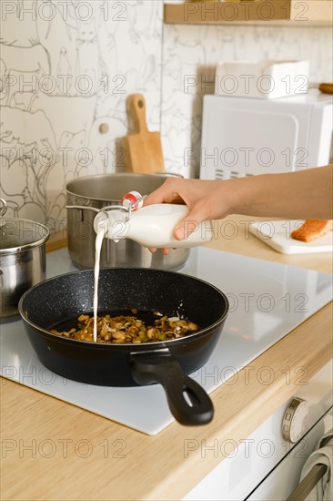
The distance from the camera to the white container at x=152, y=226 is 1.4 metres.
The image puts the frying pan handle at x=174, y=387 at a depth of 1.2 metres.
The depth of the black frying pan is 1.2 metres.
